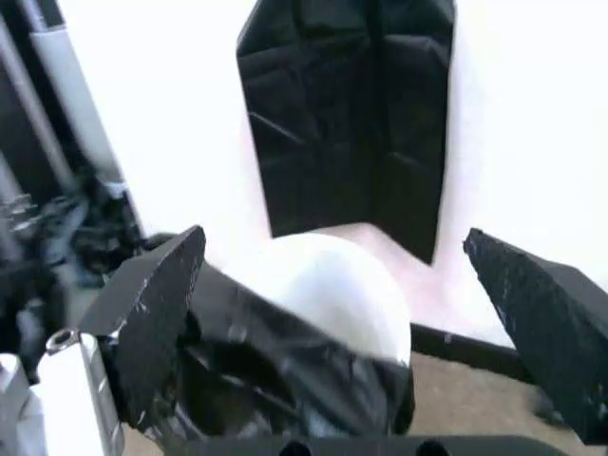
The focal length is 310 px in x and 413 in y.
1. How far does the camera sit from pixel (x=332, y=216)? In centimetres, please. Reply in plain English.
It's 53.5 centimetres away.
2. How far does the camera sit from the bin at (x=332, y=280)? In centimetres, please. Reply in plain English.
Maybe 44.4 centimetres.
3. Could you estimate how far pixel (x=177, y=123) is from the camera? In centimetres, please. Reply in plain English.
The depth is 61.4 centimetres.
